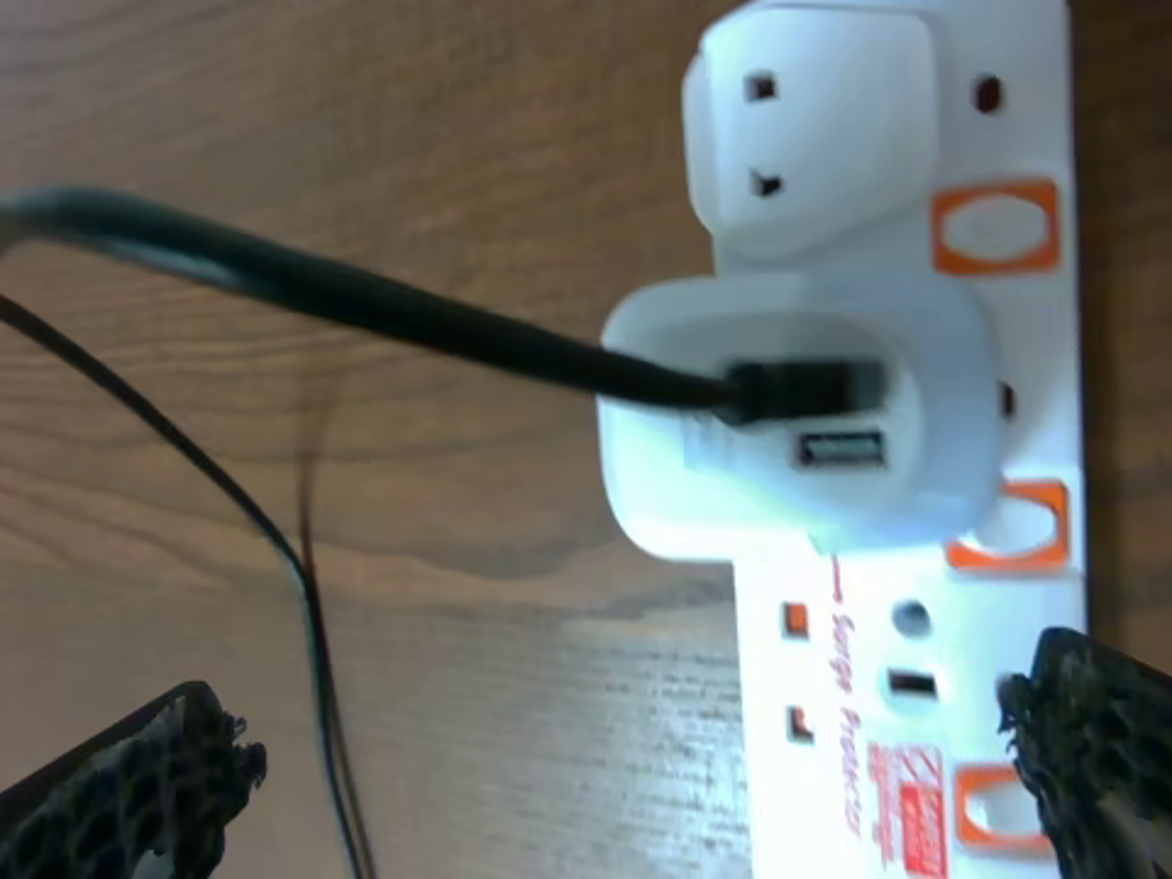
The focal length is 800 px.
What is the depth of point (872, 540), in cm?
12.6
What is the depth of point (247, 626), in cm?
28.5
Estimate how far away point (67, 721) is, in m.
0.349
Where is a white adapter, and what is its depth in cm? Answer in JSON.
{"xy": [880, 108], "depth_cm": 14.3}
